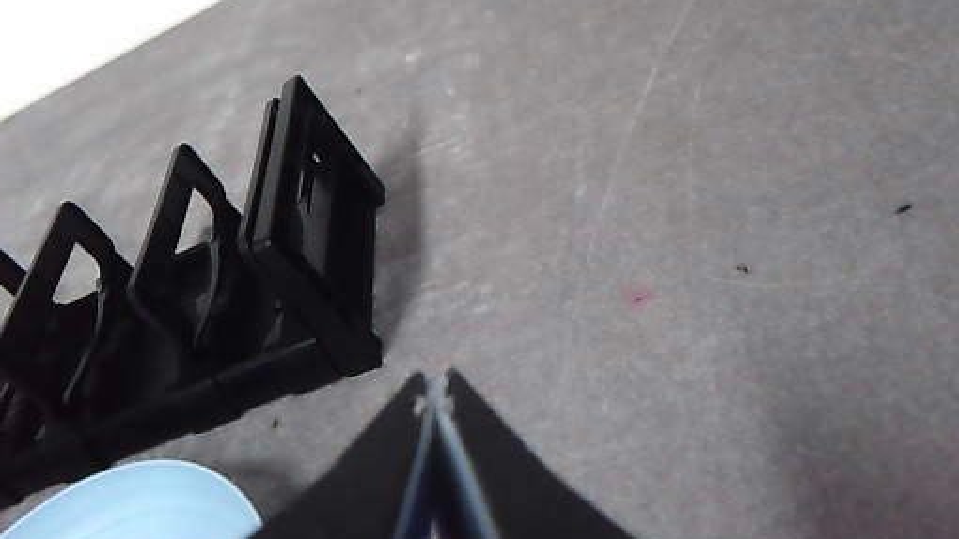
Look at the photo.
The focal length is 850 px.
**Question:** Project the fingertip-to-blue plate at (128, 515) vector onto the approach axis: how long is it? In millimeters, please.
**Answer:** Roughly 165 millimetres.

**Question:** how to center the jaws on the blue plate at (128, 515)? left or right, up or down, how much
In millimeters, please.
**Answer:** Left 124 millimetres, down 161 millimetres.

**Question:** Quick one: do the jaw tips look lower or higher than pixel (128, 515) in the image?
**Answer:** Higher.

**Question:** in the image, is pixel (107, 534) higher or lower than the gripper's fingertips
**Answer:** Lower.

